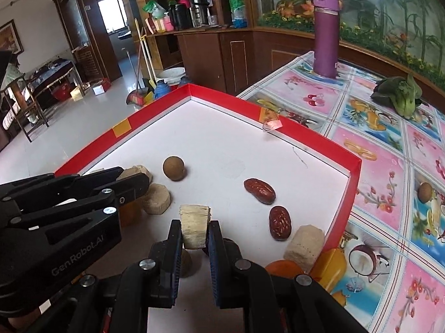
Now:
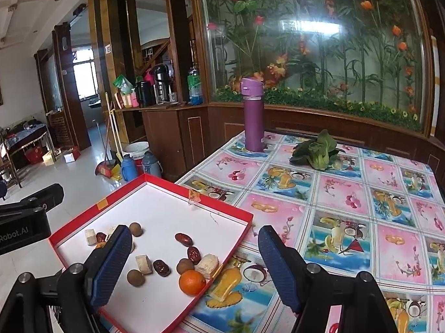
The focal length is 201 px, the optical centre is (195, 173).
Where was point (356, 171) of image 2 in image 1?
[435, 132]
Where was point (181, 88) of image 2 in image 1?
[222, 11]
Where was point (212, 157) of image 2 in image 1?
[276, 74]
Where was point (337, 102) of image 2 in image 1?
[396, 51]
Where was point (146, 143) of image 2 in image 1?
[182, 69]
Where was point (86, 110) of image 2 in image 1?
[115, 42]
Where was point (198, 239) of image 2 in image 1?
[281, 192]
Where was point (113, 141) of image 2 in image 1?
[145, 68]
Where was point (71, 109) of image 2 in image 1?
[98, 42]
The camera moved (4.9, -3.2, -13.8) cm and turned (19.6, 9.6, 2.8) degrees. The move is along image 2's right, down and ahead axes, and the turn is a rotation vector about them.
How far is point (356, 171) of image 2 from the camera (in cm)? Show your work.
Same point in image 1: (435, 132)
Lens distortion: too large to triangulate
Estimated depth ≈ 42.5 cm
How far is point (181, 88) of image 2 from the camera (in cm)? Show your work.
Same point in image 1: (222, 11)
Lens distortion: too large to triangulate
Estimated depth ≈ 156.7 cm
